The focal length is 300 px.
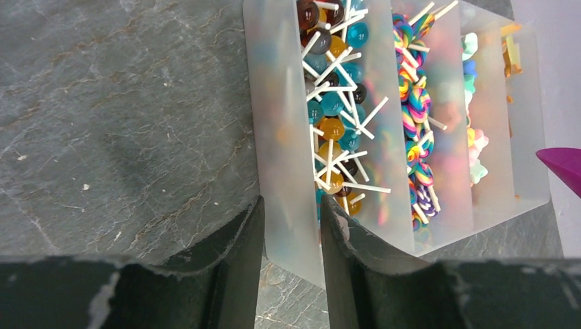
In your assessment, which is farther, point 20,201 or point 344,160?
point 344,160

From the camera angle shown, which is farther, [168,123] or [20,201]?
[168,123]

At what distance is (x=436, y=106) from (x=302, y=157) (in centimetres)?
14.6

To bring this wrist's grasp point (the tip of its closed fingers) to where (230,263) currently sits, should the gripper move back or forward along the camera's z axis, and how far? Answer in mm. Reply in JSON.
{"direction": "back", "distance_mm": 80}

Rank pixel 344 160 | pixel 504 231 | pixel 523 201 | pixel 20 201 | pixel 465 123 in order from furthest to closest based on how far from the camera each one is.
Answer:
1. pixel 504 231
2. pixel 523 201
3. pixel 465 123
4. pixel 344 160
5. pixel 20 201

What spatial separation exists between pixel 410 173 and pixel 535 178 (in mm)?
178

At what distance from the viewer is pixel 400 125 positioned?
179 millimetres

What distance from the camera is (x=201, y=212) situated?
165 mm

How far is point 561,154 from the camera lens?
256mm

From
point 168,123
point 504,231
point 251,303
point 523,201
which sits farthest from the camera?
point 504,231

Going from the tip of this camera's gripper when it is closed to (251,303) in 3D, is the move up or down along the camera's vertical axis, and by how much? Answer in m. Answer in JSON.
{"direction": "down", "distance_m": 0.024}

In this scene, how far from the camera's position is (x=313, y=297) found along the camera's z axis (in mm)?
203

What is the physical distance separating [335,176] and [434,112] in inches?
4.33

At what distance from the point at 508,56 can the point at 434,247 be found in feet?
0.74

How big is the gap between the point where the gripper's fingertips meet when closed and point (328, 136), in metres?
0.05

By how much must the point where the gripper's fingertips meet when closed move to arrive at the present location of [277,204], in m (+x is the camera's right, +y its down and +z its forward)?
(-0.008, 0.003, 0.016)

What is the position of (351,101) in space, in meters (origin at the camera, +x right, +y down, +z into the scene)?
(0.033, -0.038, 0.176)

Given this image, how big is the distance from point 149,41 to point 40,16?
0.04m

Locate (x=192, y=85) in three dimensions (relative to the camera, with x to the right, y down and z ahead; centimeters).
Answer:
(-5.7, -4.5, 16.5)

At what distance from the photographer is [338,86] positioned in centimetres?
17.7

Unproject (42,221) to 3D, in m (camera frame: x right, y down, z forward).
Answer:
(-0.111, 0.024, 0.128)

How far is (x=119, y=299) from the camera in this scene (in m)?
0.03

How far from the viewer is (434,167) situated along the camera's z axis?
0.769ft

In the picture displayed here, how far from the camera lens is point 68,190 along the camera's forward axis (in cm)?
13.4

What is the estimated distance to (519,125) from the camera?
1.006 feet

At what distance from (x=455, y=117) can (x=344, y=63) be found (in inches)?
4.13

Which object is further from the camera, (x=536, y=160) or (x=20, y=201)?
(x=536, y=160)
